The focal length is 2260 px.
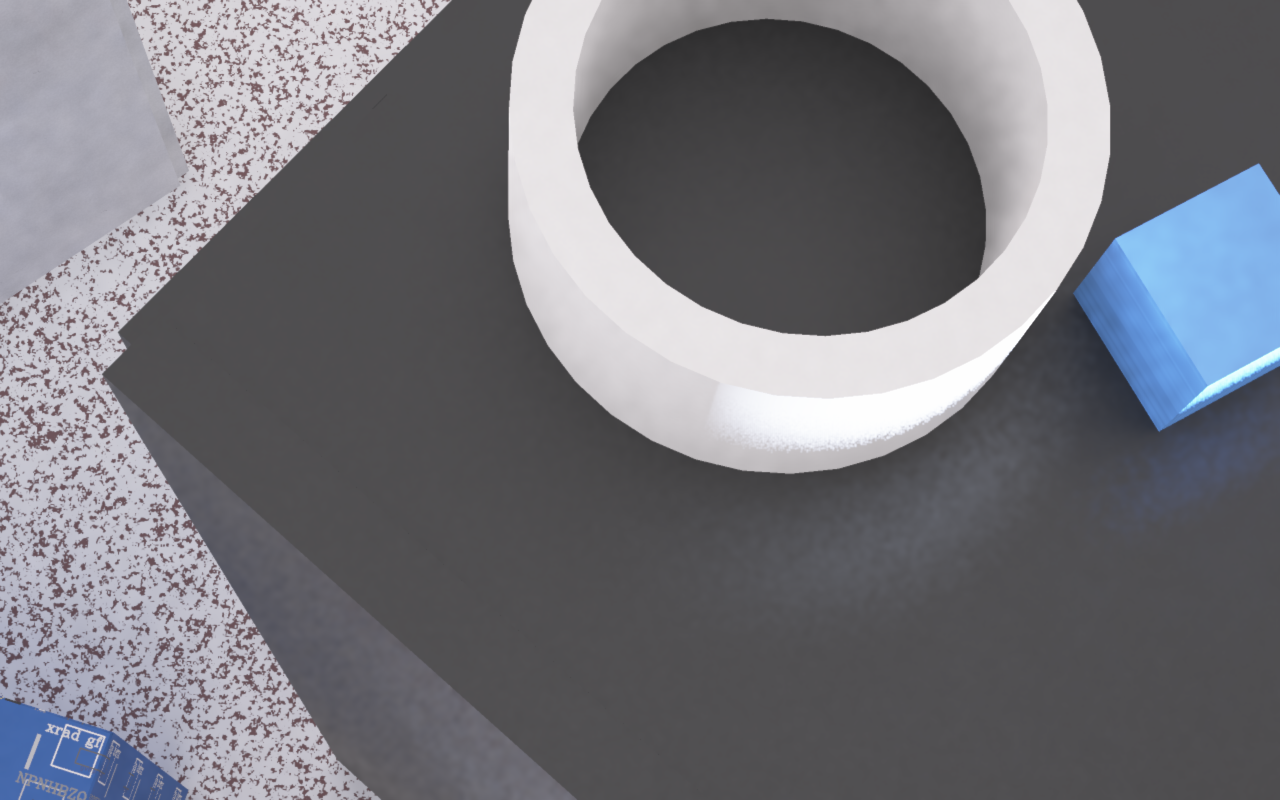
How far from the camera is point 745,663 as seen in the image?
383 mm

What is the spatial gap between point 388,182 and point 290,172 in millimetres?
17

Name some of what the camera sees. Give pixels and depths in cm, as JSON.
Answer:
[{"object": "cube", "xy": [1193, 297], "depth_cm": 37.5}]

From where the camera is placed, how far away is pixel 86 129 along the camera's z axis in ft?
2.956

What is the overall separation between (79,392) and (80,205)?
0.082m

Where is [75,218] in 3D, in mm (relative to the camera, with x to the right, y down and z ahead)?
(-241, -77, 964)

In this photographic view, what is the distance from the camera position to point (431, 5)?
3.403ft

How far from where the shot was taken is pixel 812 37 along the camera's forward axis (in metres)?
0.415

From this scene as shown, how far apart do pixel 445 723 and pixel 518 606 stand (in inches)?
2.60

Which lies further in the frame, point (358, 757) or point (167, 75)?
point (167, 75)

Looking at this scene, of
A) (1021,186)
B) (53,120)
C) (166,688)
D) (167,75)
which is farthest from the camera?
(167,75)

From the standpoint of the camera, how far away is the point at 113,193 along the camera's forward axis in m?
0.968

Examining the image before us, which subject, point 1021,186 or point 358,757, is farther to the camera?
point 358,757

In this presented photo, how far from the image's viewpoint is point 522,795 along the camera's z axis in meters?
0.443

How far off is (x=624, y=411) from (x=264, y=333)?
0.065 m

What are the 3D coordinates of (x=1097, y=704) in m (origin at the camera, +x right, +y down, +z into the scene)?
(0.078, 0.052, 0.385)

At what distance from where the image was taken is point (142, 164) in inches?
37.89

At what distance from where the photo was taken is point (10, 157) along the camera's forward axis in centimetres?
87.9
